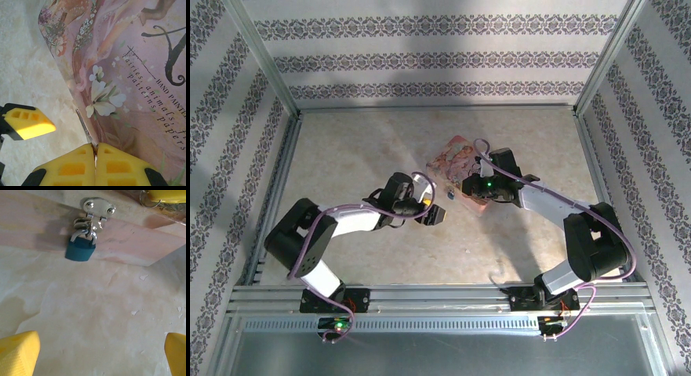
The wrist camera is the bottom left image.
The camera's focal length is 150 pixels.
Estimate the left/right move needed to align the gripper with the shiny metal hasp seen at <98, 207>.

0.003m to the left

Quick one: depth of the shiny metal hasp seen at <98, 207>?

0.100m

